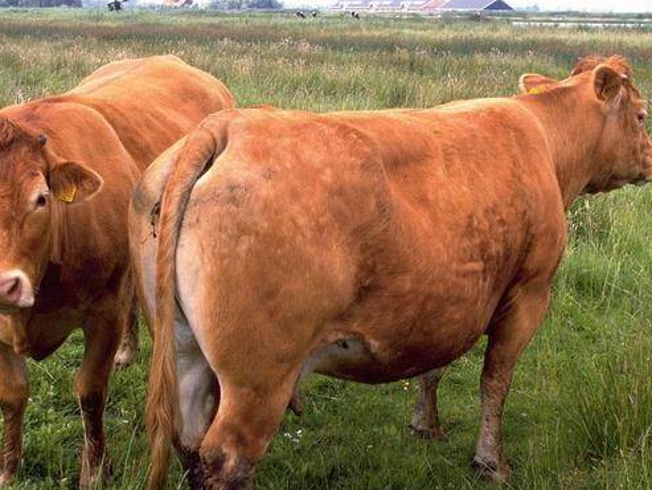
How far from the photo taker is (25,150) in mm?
3181

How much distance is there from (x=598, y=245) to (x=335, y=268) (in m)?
4.65

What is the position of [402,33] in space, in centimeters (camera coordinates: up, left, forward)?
(840, -305, 3333)

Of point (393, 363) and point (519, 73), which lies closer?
point (393, 363)

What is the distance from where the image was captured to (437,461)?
4.07 m

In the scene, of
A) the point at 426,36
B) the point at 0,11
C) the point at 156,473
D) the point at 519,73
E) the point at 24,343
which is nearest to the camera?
the point at 156,473

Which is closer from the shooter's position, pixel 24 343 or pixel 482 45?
pixel 24 343

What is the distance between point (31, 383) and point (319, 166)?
250 centimetres

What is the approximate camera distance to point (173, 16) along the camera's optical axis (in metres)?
63.8

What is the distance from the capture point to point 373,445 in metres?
4.20

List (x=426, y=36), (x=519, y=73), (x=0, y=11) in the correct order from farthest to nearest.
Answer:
1. (x=0, y=11)
2. (x=426, y=36)
3. (x=519, y=73)

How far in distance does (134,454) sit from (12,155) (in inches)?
64.2

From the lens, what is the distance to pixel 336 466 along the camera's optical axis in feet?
12.9

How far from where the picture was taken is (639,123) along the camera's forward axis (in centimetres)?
488

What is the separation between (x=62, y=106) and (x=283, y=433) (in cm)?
197

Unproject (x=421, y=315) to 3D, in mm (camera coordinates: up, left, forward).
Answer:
(-269, -361, 3181)

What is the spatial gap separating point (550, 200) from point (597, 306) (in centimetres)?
214

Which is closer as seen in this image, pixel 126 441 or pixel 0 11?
pixel 126 441

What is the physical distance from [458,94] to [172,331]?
10.6m

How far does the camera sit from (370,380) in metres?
3.35

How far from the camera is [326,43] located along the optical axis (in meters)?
26.5

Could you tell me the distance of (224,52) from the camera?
20199mm

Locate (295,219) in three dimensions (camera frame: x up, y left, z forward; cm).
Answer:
(9, 10, 277)
